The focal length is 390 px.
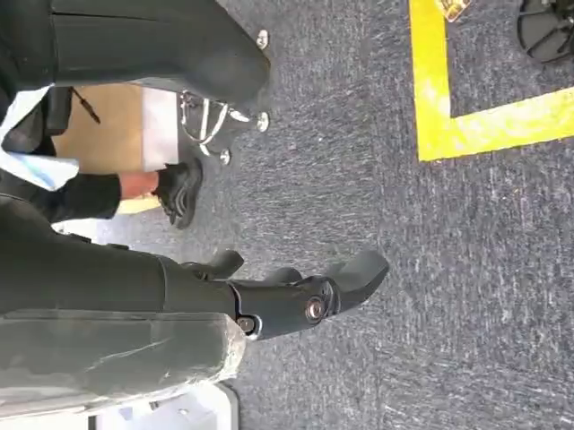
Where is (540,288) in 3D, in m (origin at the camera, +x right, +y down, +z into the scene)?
(0.346, 0.102, 0.534)

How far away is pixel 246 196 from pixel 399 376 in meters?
0.634

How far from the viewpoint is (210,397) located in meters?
1.274

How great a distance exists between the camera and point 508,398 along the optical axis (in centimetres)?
56.6

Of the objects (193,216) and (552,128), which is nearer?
(552,128)

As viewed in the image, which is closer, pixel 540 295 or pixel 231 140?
pixel 540 295

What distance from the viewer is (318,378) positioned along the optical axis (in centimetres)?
89.4

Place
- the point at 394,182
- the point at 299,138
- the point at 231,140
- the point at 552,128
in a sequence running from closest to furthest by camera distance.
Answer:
the point at 552,128 < the point at 394,182 < the point at 299,138 < the point at 231,140

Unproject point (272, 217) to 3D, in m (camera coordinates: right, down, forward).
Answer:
(-0.040, 0.006, 1.031)

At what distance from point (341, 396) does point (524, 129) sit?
625mm

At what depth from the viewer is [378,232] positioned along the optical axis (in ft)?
2.465

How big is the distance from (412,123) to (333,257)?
1.071 feet

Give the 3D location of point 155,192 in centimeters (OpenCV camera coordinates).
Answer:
(-48.6, -8.4, 142.3)

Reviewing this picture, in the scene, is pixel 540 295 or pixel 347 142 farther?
pixel 347 142

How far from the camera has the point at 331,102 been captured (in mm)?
848

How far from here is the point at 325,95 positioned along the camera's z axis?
0.861m

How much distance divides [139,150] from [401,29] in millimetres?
1032

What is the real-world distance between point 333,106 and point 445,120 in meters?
0.270

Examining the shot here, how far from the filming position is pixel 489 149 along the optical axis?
586 mm

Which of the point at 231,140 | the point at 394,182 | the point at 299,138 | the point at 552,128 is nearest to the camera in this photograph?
the point at 552,128

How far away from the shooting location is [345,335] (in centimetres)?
82.4

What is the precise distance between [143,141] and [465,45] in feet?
3.754

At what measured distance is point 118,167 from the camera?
1355 mm
